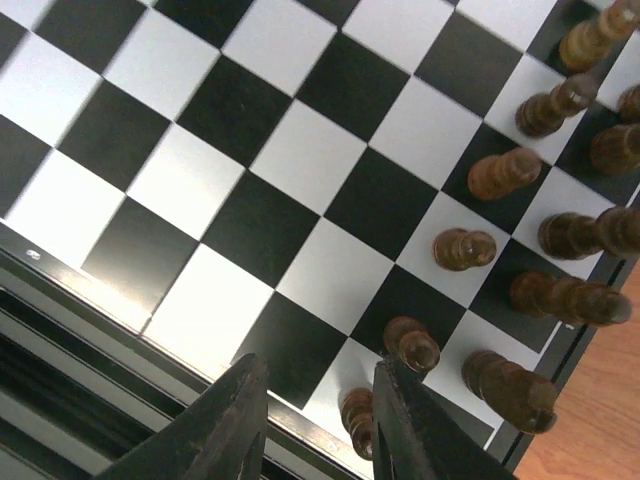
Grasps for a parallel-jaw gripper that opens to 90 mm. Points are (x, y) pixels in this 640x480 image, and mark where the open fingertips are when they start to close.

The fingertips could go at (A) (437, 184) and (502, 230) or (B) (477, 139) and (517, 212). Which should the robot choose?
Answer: B

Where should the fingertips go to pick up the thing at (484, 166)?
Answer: [[454, 161], [529, 195]]

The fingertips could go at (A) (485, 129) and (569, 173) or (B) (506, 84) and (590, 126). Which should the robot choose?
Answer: B

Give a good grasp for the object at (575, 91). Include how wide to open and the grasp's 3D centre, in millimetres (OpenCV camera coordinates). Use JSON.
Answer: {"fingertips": [[514, 70], [570, 160]], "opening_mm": 38, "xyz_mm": [80, -45, 140]}

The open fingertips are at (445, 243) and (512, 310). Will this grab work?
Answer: No

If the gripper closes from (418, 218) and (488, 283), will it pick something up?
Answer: Yes

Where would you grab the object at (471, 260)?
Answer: [[402, 256], [508, 243]]

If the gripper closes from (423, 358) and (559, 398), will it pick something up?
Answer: Yes

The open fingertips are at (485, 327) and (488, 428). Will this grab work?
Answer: Yes

